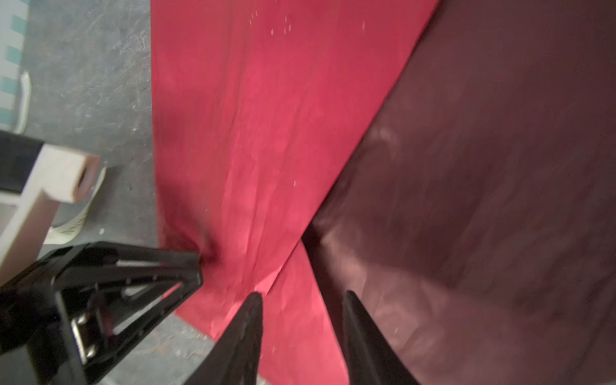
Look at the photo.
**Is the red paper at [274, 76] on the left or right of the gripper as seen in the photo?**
left

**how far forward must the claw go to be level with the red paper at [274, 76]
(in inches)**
5.6 inches

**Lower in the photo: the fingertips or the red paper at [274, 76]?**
the fingertips

